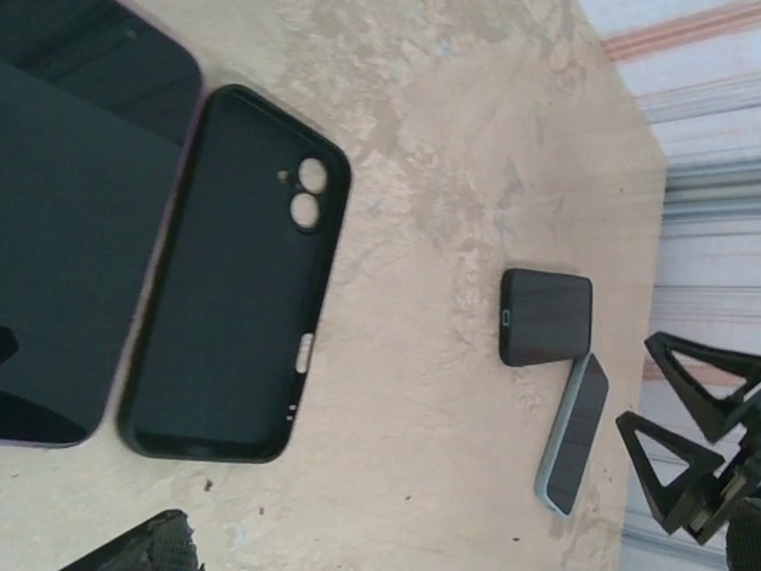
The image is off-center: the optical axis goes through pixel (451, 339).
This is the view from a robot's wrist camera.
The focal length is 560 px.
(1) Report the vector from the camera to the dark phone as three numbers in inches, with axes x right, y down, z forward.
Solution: [3.2, -0.7, 18.1]
